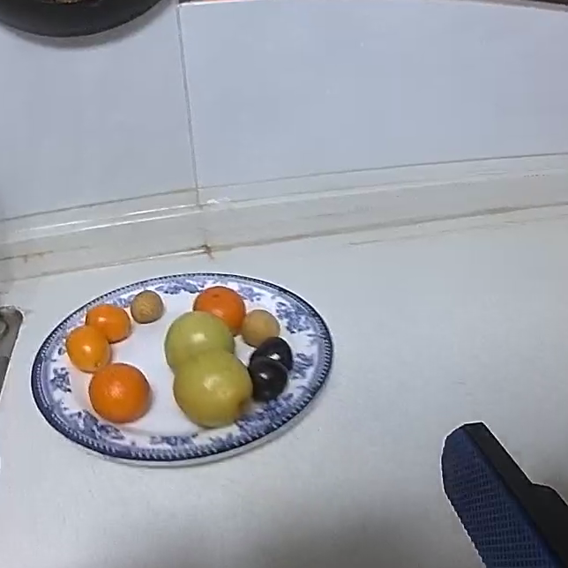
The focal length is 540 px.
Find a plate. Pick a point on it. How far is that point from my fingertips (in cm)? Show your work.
Where the fingertips would meet: pixel (218, 414), depth ≈ 13.1 cm
Plate: pixel (164, 436), depth ≈ 32.3 cm
Forward = object depth - fingertip depth = 32.3 - 13.1 = 19.2 cm
Right of the fingertips ≈ -3.4 cm
Down from the fingertips ≈ 6.6 cm
Distance = √(forward² + right² + down²) = √(19.2² + (-3.4)² + 6.6²) = 20.6 cm
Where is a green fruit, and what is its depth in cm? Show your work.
Pixel: (198, 332)
Edges: (164, 346), (228, 328)
Size in the image = √((228 - 164)² + (346 - 328)²) = 66 px
Physical size ≈ 4.5 cm
Distance = focal length · physical size / size in the image = 540 · 4.5 / 66 = 36.8 cm
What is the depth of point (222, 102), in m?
0.50
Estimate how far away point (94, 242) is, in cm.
53.7
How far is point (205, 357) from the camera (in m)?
0.34
